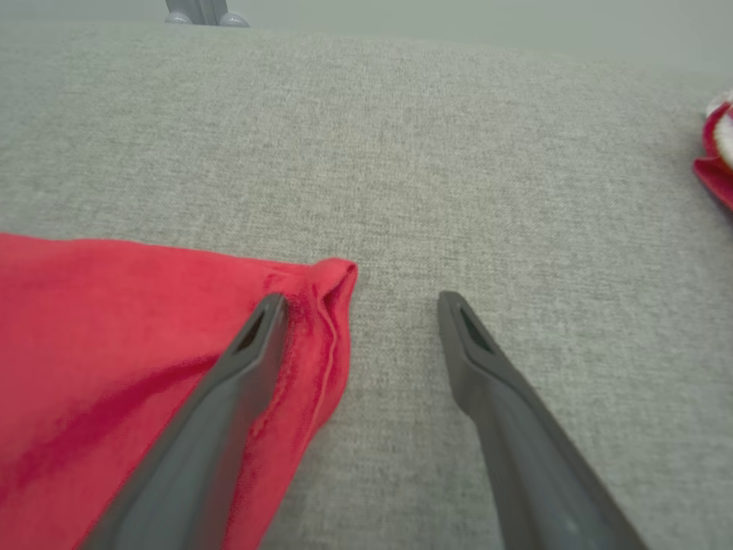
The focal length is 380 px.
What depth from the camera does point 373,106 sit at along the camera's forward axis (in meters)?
0.162

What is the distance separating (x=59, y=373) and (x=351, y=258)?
8.0 cm

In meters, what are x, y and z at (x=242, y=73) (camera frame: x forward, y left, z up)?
(0.169, 0.057, 0.093)

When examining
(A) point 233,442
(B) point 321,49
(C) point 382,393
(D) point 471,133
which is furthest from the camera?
(B) point 321,49

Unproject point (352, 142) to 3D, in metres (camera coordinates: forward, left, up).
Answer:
(0.146, 0.005, 0.052)

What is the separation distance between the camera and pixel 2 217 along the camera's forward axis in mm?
111

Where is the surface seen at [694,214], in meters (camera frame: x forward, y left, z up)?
(0.142, -0.122, 0.023)

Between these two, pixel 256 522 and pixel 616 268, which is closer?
pixel 256 522

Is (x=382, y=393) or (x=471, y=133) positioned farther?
(x=471, y=133)

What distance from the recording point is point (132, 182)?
0.124 meters

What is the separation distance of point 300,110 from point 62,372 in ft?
0.410

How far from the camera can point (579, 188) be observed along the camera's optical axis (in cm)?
14.4

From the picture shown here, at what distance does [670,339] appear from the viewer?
111mm

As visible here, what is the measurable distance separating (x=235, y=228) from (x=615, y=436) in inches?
4.70

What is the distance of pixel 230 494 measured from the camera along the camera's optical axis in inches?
2.68

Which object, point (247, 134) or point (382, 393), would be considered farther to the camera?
point (247, 134)

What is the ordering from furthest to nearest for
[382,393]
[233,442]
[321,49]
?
[321,49], [382,393], [233,442]

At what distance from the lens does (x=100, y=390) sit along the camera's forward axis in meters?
0.082

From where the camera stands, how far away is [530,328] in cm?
10.9

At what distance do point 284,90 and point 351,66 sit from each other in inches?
1.55

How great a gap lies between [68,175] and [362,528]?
0.142 metres

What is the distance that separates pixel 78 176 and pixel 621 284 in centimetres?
18.3

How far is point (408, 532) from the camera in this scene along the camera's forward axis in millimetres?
80
